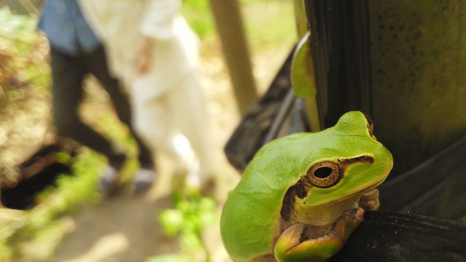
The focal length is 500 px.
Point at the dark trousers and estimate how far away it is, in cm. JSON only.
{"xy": [73, 96], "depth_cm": 246.6}
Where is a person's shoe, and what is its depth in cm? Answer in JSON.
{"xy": [112, 177], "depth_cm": 307.2}
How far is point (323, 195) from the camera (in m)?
0.60
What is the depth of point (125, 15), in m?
2.05
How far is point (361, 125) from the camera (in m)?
0.59
